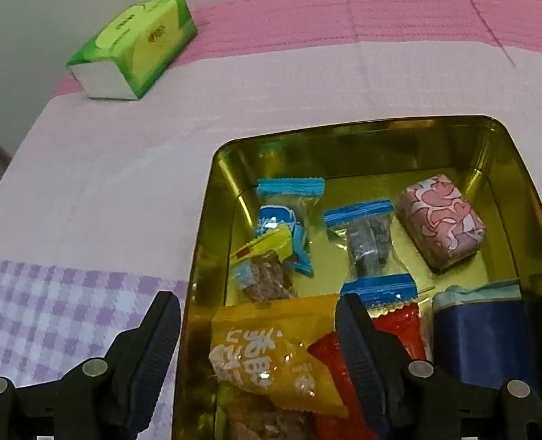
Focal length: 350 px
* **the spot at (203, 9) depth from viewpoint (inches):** 16.7
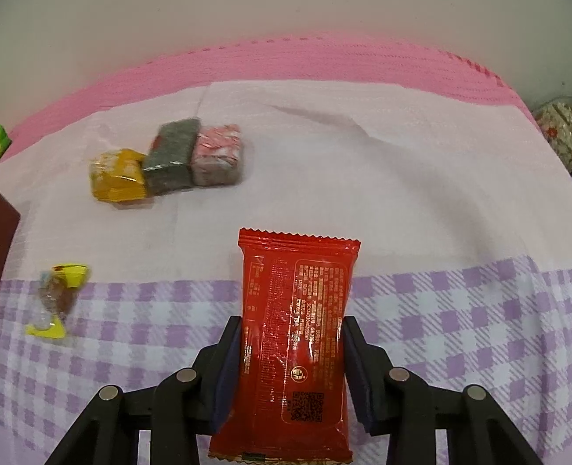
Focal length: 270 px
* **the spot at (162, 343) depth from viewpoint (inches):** 5.2
